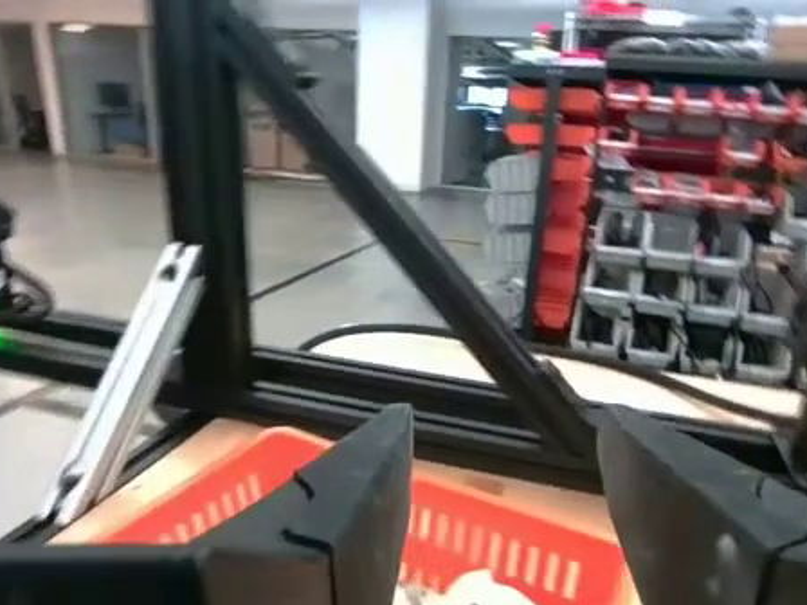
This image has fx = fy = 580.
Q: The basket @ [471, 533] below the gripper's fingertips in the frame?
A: Yes.
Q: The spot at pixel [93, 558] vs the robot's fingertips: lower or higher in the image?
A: The spot at pixel [93, 558] is lower in the image.
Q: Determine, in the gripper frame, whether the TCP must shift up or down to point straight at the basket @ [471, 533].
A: The gripper should go down.
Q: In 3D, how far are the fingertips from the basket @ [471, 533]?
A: That's about 11.6 cm.
